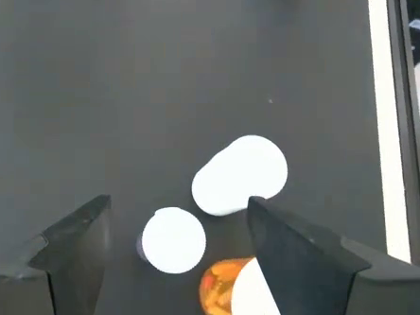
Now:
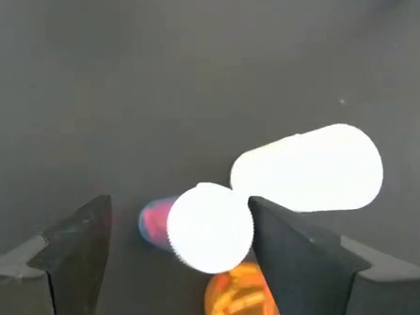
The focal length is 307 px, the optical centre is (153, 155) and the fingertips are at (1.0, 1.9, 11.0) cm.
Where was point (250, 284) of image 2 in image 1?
[231, 277]
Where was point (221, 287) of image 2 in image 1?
[209, 286]
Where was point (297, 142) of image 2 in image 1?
[222, 157]
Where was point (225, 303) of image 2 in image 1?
[214, 298]
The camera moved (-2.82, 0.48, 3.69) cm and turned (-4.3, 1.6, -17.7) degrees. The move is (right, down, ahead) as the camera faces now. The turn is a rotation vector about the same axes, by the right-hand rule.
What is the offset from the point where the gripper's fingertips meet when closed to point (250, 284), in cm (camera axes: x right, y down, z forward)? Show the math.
In image 1: (231, 277)
Lens distortion: small
Corrected for the turn = (231, 277) rotated by (4.3, -1.6, 17.7) degrees = (184, 267)
Shift in x = 184 − 250 = -66 px
Pixels from centre = 184 − 153 = 31 px
Depth = (focal length × move right − pixels from centre × move ahead) ÷ shift = (307 × (-2.82) − 31 × 3.69) ÷ (-66) = (-865.74 − 114.39) ÷ (-66) = -980.13 ÷ (-66) = 14.9 cm
Right of the camera = (x − centre x) × depth ÷ focal length = (250 − 153) × 14.9 ÷ 307 = 4.7 cm
Down from the camera = (y − centre y) × depth ÷ focal length = (284 − 155) × 14.9 ÷ 307 = 6.3 cm
From the fingertips = (right, down, depth) − fingertips = (4.7, 6.3, 14.9) − (1.0, 1.9, 11.0) = (3.7, 4.4, 3.9) cm
Between the fingers? no
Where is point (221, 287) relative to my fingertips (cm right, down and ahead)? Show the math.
In image 1: (209, 286)
Lens distortion: small
Corrected for the turn = (209, 286) rotated by (4.3, -1.6, 17.7) degrees = (161, 269)
Shift in x = 161 − 221 = -60 px
Pixels from centre = 161 − 153 = 8 px
Depth = (focal length × move right − pixels from centre × move ahead) ÷ shift = (307 × (-2.82) − 8 × 3.69) ÷ (-60) = (-865.74 − 29.52) ÷ (-60) = -895.26 ÷ (-60) = 14.9 cm
Right of the camera = (x − centre x) × depth ÷ focal length = (221 − 153) × 14.9 ÷ 307 = 3.3 cm
Down from the camera = (y − centre y) × depth ÷ focal length = (287 − 155) × 14.9 ÷ 307 = 6.4 cm
From the fingertips = (right, down, depth) − fingertips = (3.3, 6.4, 14.9) − (1.0, 1.9, 11.0) = (2.3, 4.5, 3.9) cm
Between the fingers? no
